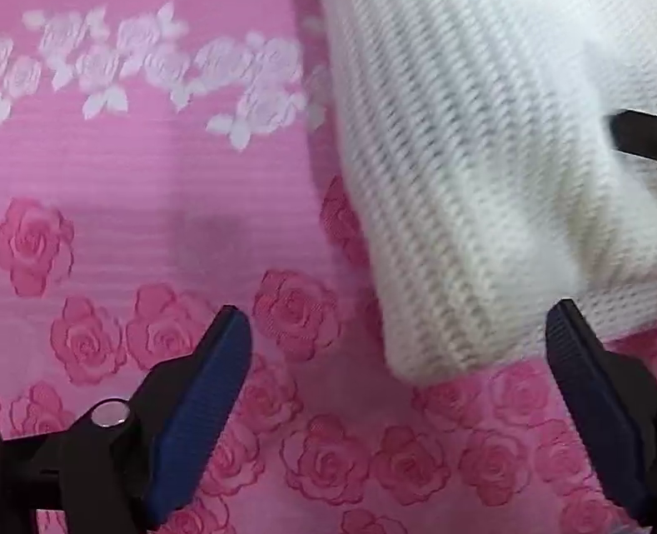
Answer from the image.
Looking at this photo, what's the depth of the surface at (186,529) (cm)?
16.6 centimetres
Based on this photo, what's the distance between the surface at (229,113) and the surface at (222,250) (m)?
0.059 metres
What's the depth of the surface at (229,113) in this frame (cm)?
20.8 centimetres
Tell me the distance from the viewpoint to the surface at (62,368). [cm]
16.8 centimetres
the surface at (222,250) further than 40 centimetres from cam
Nope
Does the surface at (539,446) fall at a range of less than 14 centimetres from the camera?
Nope
